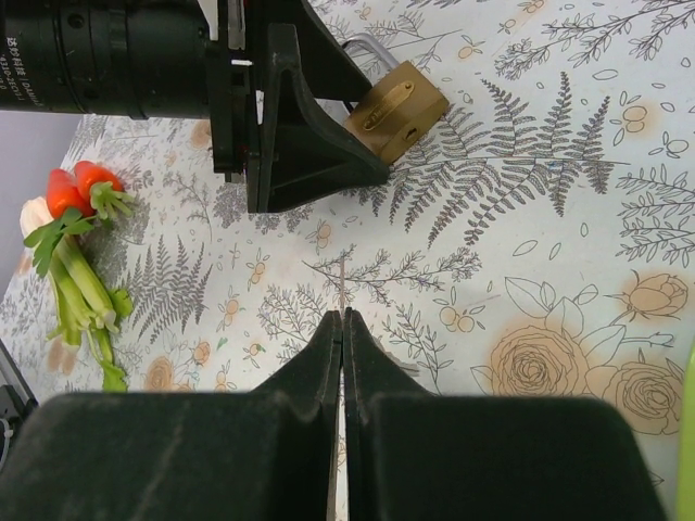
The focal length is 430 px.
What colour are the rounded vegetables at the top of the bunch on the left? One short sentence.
They're orange-red.

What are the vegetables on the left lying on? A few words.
on a floral-print cloth

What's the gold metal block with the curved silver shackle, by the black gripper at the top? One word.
padlock

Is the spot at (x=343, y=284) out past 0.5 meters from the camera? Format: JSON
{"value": false}

